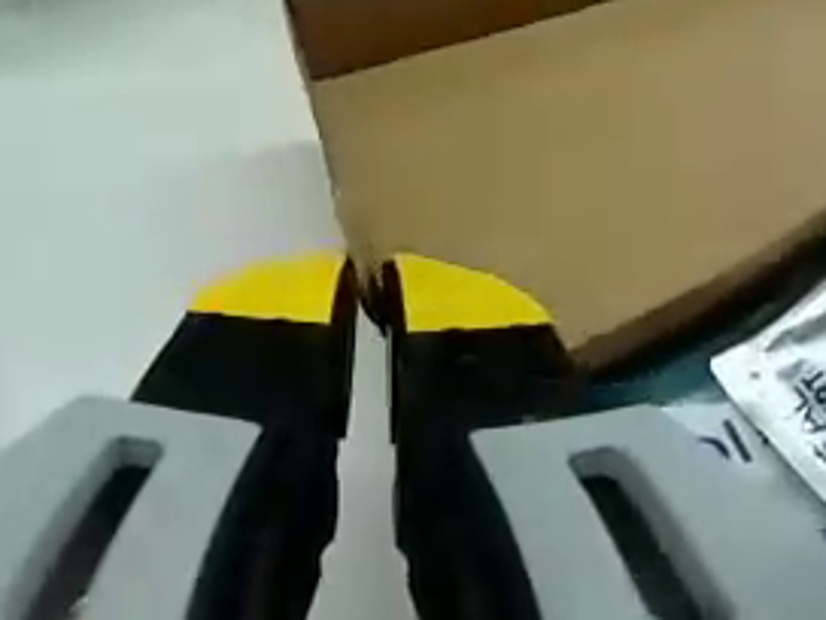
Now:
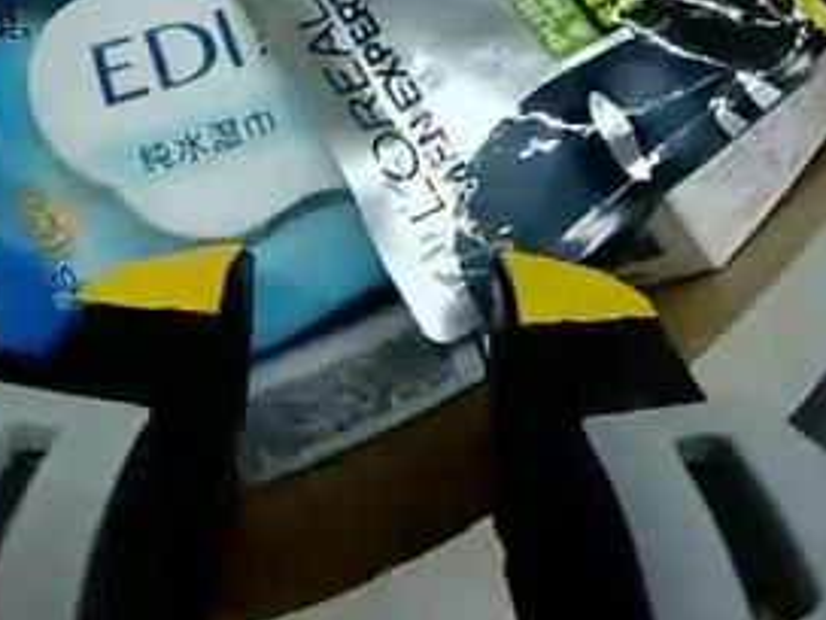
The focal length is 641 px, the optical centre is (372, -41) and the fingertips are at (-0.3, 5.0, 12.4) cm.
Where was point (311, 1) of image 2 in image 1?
[793, 392]
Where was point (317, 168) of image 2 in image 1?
[809, 518]
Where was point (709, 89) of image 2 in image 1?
out of view
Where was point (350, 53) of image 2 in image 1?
out of view
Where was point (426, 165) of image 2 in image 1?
out of view
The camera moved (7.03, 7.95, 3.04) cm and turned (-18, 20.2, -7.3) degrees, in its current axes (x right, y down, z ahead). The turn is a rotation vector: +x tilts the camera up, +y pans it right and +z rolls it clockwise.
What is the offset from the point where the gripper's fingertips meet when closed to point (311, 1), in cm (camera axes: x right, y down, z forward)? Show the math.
Same point in image 1: (793, 392)
Lens distortion: too large to triangulate
Depth by eye ≈ 16.4 cm
Right of the camera = (x − centre x) × depth ÷ focal length = (311 − 372) × 16.4 ÷ 641 = -1.6 cm
Down from the camera = (y − centre y) × depth ÷ focal length = (1 − (-41)) × 16.4 ÷ 641 = 1.1 cm
From the fingertips = (right, down, depth) − fingertips = (-1.6, 1.1, 16.4) − (-0.3, 5.0, 12.4) = (-1.3, -3.9, 4.0) cm
Is that point where the fingertips would close? no
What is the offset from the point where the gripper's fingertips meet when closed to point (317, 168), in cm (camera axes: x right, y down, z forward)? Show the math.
Same point in image 1: (809, 518)
Lens distortion: too large to triangulate
Depth by eye ≈ 14.1 cm
Right of the camera ≈ -1.3 cm
Down from the camera ≈ 4.8 cm
From the fingertips = (right, down, depth) − fingertips = (-1.3, 4.8, 14.1) − (-0.3, 5.0, 12.4) = (-1.0, -0.2, 1.7) cm
Is that point where the fingertips would close? no
